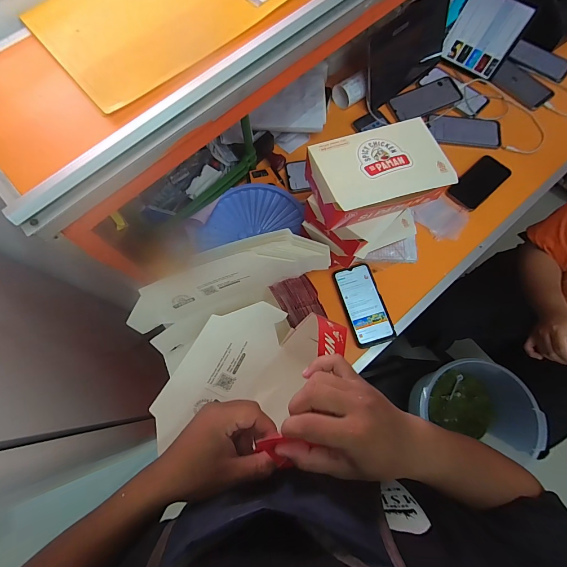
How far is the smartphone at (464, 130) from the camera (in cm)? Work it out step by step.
Edges: (428, 127), (500, 134)
Actual size parallel to the image plane ≈ 17.8 cm
Apparent size = √((500 - 428)² + (134 - 127)²) = 72 px
Focal length ≈ 310 px
Distance = focal length · actual size / apparent size = 310 · 17.8 / 72 = 76.6 cm
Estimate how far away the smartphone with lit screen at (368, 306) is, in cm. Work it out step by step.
Edges: (350, 267), (378, 344)
Actual size parallel to the image plane ≈ 16.8 cm
Apparent size = √((378 - 350)² + (344 - 267)²) = 82 px
Distance = focal length · actual size / apparent size = 310 · 16.8 / 82 = 63.5 cm
